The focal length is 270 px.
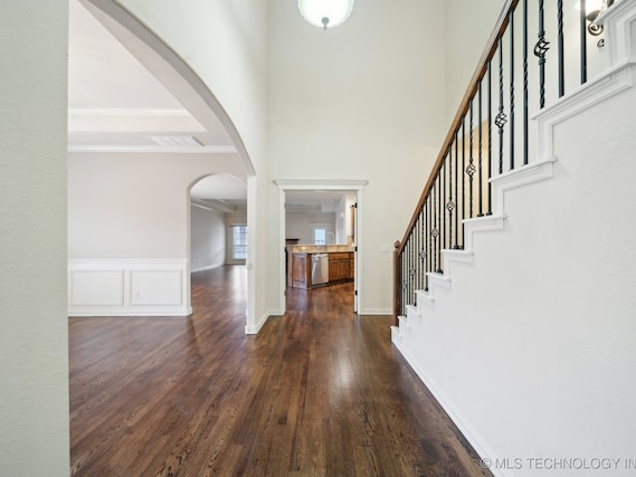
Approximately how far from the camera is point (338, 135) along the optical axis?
14.1ft

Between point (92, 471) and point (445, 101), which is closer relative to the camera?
point (92, 471)

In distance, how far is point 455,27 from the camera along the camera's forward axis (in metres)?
3.96

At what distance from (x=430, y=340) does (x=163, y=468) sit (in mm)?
1825

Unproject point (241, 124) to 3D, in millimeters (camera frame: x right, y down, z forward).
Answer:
(-790, -1197, 2859)

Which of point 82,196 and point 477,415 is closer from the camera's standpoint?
point 477,415

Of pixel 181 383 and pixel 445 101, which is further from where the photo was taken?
pixel 445 101

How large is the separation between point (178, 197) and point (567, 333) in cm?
460

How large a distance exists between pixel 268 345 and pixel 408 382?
1.51 meters

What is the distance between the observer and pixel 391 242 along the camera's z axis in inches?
169

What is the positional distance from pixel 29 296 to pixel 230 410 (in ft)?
4.85

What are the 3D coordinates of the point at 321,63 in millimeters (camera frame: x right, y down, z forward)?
(65, -2804, 4313)

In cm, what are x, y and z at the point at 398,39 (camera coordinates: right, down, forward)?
(130, -319, 429)

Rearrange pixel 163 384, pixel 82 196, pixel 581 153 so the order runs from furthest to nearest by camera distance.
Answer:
pixel 82 196 → pixel 163 384 → pixel 581 153

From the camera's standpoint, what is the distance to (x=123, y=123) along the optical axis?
3.50 m

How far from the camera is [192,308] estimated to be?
4.69 meters

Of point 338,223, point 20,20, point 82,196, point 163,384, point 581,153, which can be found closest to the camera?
point 20,20

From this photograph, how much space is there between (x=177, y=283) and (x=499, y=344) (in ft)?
13.8

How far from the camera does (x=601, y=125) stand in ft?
2.70

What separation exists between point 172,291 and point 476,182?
528 cm

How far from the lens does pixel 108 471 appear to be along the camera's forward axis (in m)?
1.40

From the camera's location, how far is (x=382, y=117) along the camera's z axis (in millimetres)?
4295

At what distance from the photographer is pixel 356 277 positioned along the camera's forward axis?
4343 mm
